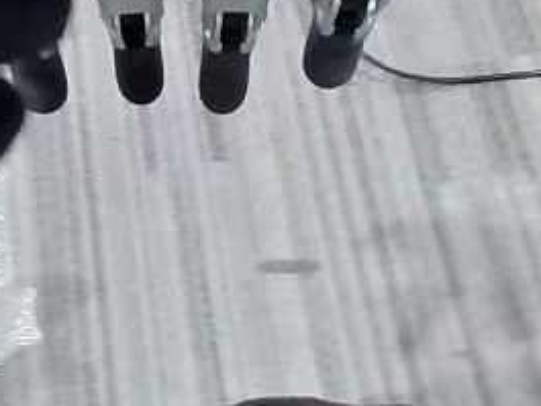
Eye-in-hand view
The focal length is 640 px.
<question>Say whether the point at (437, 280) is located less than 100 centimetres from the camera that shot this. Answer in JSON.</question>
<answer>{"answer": true}</answer>
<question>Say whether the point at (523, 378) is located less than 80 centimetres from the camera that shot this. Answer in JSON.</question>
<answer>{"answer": true}</answer>
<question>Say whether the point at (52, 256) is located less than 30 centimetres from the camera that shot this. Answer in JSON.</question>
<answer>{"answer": false}</answer>
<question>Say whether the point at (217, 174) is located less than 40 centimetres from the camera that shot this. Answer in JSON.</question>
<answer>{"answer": false}</answer>
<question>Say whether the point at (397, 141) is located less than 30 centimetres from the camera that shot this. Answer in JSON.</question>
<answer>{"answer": false}</answer>
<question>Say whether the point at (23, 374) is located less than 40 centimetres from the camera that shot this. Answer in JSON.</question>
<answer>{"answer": false}</answer>
